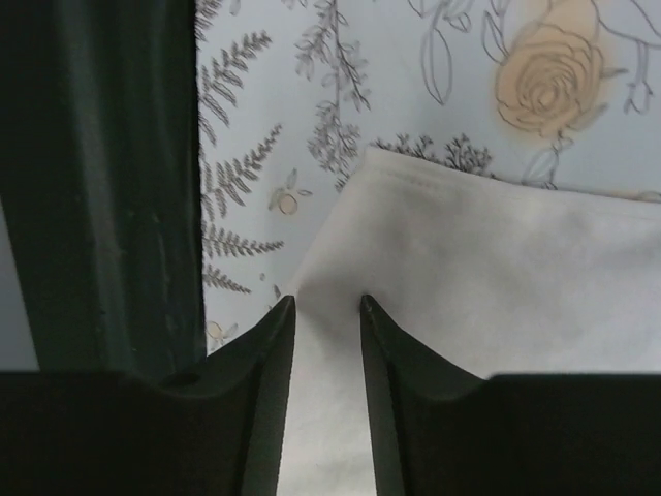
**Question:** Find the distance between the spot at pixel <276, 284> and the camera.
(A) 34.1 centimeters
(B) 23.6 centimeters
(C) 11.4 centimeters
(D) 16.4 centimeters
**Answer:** (D)

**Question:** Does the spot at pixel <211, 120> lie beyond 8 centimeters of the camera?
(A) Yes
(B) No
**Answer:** (A)

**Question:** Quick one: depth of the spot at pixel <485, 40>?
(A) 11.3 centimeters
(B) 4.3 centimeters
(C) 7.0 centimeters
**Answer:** (A)

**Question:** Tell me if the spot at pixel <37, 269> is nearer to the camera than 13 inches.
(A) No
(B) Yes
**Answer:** (B)

